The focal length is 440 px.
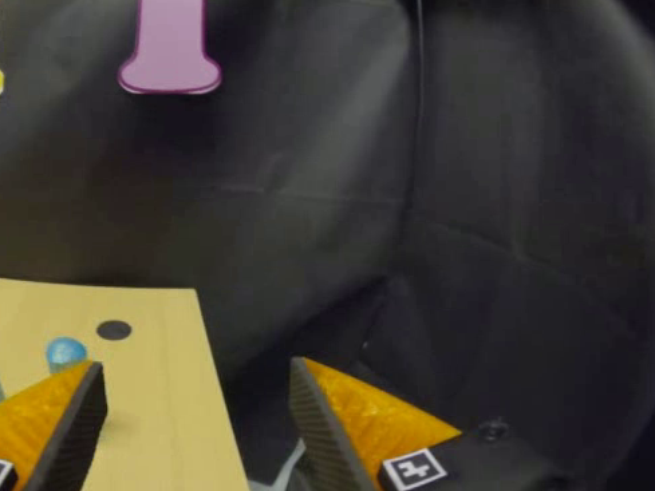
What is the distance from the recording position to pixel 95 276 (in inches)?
27.90

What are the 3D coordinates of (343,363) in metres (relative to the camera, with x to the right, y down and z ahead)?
(0.051, 0.308, 1.000)

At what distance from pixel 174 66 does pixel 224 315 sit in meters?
0.529

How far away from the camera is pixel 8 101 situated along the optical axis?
0.542 meters

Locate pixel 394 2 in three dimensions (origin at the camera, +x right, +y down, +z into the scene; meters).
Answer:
(0.164, -0.515, 0.726)

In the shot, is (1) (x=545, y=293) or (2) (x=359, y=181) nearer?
(1) (x=545, y=293)

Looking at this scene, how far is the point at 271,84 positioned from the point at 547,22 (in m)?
0.477

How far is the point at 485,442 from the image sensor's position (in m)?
0.085

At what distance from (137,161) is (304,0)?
1.425 ft

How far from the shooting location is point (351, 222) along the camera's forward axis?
2.808ft

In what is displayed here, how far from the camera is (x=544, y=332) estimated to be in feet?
1.982

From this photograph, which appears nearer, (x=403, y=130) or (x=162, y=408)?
(x=162, y=408)

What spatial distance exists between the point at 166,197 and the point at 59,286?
0.275 meters

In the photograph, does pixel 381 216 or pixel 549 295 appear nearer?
pixel 549 295

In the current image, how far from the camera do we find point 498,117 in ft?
2.125

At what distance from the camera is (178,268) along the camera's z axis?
2.493 feet

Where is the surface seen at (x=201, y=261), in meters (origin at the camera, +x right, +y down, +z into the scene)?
(-0.224, 0.033, 0.770)

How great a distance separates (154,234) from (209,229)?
9.8 cm

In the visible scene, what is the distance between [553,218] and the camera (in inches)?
23.06

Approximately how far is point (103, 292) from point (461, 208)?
648 mm

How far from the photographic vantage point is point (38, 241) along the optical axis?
645 millimetres
